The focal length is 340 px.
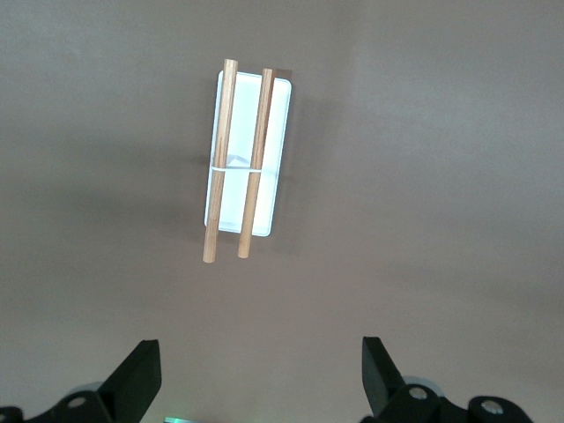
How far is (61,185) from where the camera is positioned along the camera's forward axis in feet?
1.740

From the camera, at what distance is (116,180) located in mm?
530

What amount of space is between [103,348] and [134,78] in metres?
0.465

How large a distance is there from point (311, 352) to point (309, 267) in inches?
6.59

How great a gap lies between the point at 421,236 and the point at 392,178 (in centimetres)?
11.1

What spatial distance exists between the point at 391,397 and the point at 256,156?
342 mm

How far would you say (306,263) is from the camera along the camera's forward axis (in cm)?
57.0

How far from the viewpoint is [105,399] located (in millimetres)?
111

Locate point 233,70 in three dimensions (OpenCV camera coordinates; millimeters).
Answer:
(-55, -155, 364)

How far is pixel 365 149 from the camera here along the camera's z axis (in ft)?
1.712

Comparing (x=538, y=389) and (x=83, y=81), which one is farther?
(x=538, y=389)

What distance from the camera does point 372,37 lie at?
48.1cm

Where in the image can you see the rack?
(246, 162)

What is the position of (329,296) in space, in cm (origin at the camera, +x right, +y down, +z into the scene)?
(7.6, 13.9, 58.6)

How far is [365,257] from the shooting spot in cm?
56.8

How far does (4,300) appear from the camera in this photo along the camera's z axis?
58.0cm

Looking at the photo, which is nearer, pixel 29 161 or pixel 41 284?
pixel 29 161

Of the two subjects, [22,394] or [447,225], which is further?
[22,394]
